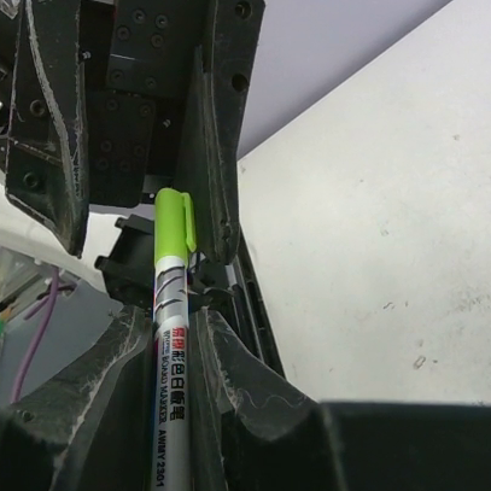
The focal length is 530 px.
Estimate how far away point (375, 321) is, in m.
0.446
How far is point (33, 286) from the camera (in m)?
0.991
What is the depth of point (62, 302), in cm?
87.2
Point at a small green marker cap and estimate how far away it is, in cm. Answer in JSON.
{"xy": [175, 222], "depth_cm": 18.3}
